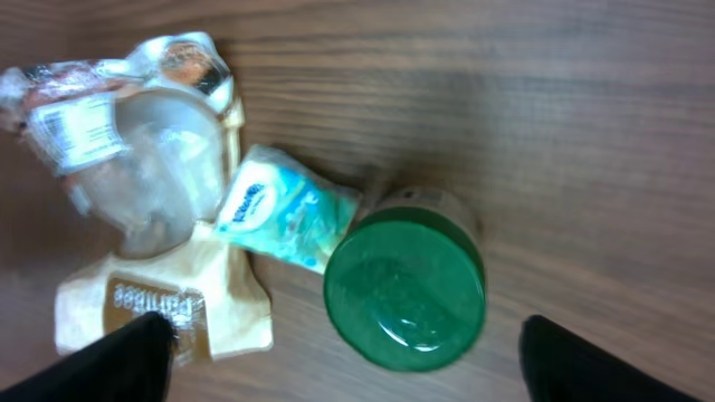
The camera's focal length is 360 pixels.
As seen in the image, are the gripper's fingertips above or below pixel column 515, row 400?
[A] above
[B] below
A
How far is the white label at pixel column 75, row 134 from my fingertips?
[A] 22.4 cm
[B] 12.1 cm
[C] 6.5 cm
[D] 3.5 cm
A
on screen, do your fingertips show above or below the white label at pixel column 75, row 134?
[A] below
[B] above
A
